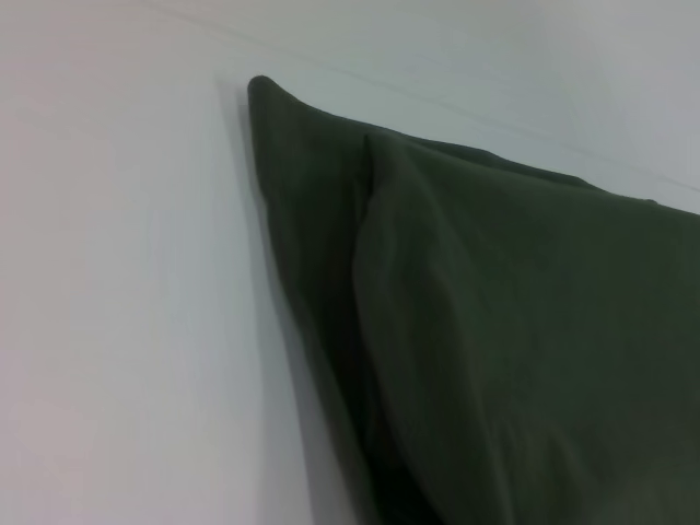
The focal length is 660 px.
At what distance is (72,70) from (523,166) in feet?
0.78

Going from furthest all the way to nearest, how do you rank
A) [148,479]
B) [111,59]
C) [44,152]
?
1. [111,59]
2. [44,152]
3. [148,479]

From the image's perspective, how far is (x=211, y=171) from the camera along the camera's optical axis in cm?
25.9

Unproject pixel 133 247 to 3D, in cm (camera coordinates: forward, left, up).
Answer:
(22.3, 6.9, 0.6)

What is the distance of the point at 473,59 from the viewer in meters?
0.43

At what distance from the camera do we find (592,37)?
0.55m

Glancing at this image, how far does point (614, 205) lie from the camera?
37.3 centimetres

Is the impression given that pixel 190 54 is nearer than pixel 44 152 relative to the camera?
No

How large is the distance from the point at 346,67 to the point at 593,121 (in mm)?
205

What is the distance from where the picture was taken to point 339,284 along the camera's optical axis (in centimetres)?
25.5

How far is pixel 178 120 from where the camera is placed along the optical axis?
0.27 m

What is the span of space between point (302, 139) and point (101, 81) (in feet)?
0.27

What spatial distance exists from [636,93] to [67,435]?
49.9 centimetres

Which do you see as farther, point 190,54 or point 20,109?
point 190,54

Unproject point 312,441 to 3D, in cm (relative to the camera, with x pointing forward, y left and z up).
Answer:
(21.6, 1.0, -5.6)

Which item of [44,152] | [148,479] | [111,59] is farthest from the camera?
[111,59]

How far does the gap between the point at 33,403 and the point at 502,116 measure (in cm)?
31.4

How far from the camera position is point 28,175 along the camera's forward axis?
219mm

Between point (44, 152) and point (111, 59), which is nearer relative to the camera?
point (44, 152)

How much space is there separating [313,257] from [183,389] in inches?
3.02

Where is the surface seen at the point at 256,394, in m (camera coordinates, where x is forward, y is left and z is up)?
(0.215, 0.028, -0.041)

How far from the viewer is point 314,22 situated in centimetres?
35.8

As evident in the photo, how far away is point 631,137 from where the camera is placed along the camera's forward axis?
1.573ft
